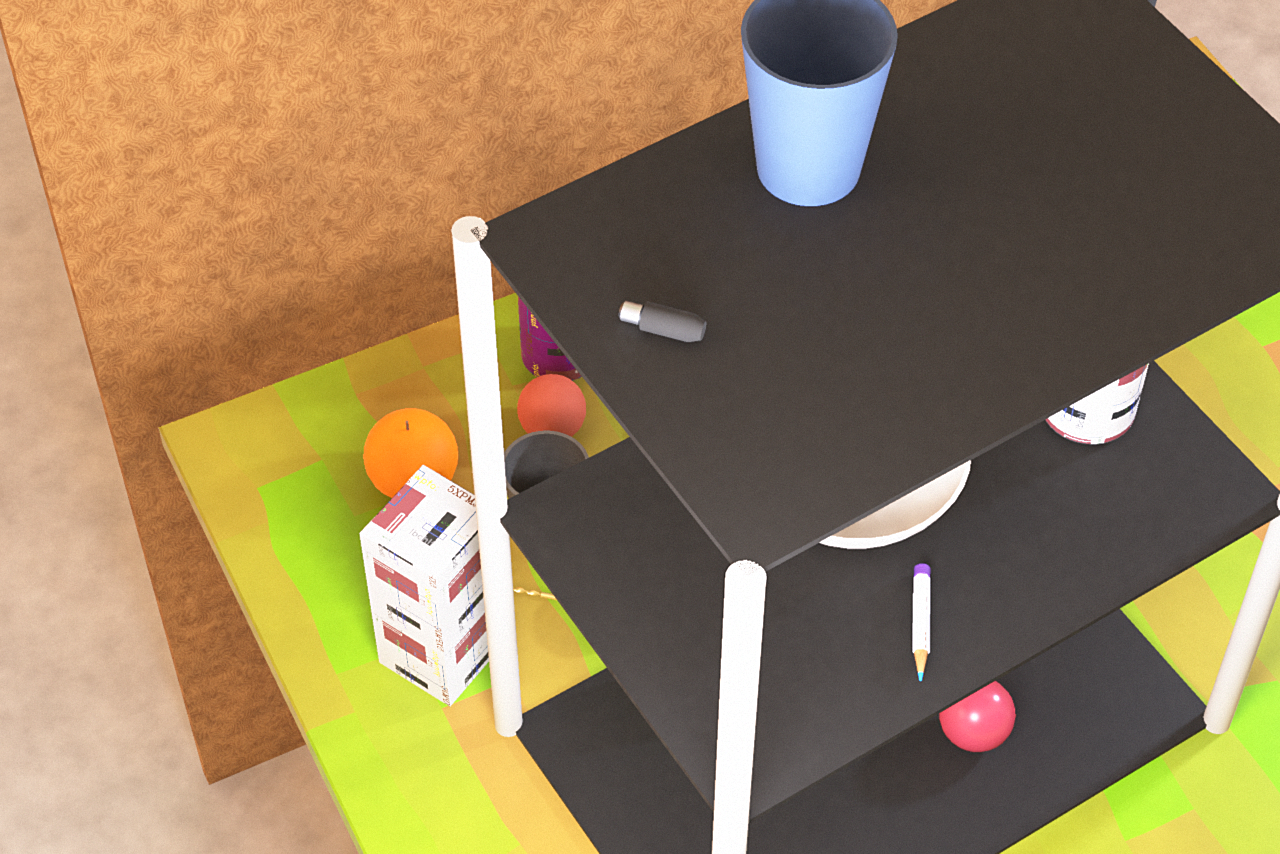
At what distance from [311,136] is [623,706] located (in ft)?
2.03

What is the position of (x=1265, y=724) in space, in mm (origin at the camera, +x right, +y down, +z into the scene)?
(480, 228, 1986)

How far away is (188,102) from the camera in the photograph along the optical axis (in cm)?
218.2

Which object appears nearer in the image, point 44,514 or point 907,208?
point 907,208

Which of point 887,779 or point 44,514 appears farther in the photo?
point 44,514

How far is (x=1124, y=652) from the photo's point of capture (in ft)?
6.62

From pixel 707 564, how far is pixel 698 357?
290mm

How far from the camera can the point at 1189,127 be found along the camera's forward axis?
5.165ft

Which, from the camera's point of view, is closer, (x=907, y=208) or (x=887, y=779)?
(x=907, y=208)

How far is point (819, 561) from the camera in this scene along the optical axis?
5.666 feet

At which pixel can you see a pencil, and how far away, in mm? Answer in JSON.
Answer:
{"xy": [921, 616], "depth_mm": 1689}

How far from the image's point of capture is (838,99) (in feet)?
4.75

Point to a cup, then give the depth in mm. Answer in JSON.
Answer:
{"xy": [810, 119], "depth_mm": 1463}

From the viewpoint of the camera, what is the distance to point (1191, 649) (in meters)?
2.03

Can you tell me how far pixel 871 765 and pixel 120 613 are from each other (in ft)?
4.71

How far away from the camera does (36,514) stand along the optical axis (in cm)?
323.5

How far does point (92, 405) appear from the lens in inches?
131.39

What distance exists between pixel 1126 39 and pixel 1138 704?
0.59 meters

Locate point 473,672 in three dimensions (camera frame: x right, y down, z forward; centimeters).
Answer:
(-12.9, 19.0, 200.2)
